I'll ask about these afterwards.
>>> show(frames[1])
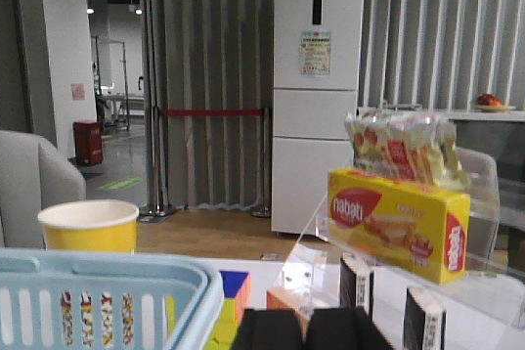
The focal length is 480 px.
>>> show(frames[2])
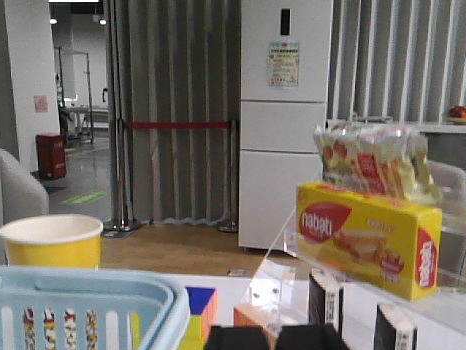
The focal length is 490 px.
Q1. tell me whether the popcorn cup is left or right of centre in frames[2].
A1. Left

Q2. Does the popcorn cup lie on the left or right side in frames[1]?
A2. Left

